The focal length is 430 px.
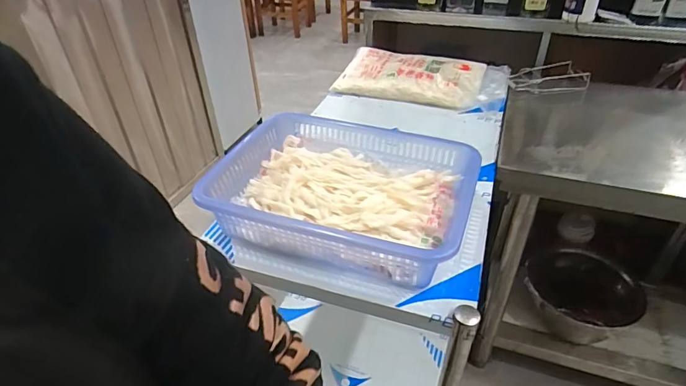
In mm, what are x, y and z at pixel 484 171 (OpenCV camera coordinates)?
(280, -42, 853)

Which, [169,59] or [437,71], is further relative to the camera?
[169,59]

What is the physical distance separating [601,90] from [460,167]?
0.628 metres

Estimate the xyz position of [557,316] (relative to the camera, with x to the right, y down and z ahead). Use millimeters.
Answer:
(560, 322, 1130)

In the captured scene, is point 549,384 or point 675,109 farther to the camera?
point 549,384

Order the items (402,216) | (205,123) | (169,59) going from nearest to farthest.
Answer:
(402,216) < (169,59) < (205,123)

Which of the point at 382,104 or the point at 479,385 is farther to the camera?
the point at 479,385

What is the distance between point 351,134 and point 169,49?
1334mm

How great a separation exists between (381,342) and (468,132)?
0.536 m

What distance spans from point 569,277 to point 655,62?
0.607 metres

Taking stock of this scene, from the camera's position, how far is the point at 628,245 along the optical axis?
146.5cm

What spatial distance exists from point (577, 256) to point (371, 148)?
0.810m

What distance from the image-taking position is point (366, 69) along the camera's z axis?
1176 millimetres

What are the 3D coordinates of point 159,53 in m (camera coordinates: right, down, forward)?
(-0.743, -0.563, 1.746)

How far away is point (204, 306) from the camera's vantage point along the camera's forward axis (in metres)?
0.257

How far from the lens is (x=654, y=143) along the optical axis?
2.939 ft

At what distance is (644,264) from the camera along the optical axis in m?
1.464

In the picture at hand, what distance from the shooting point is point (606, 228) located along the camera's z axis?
1496 mm

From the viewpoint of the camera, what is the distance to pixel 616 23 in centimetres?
106.3

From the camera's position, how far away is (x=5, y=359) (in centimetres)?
14.9

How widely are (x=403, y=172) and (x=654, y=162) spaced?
19.74 inches

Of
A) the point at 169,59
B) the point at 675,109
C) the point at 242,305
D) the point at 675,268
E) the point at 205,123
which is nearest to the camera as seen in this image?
the point at 242,305

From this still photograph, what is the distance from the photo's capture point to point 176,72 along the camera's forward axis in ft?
6.004
